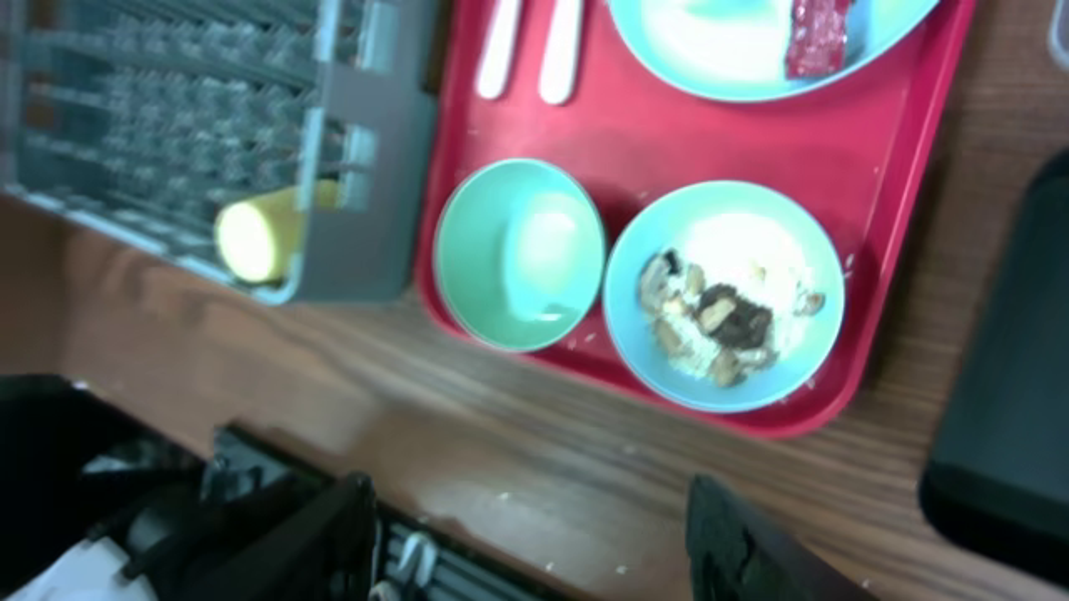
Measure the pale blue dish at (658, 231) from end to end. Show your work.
Real span ≈ 12.0 cm
Edge pixels: (603, 297), (844, 297)
Span in pixels = 844 − 603 = 241 px
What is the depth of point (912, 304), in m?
0.277
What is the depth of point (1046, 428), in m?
0.253
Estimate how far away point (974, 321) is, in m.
0.265
